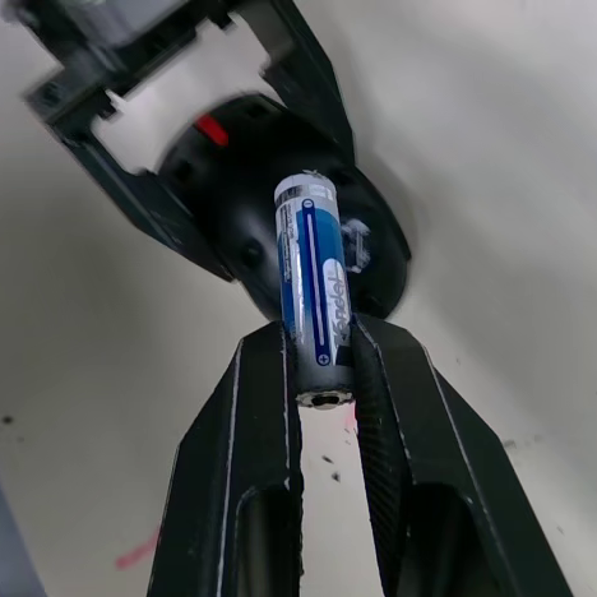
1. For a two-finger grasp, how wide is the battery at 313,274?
0.014 metres
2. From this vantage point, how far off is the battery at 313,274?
0.101 metres
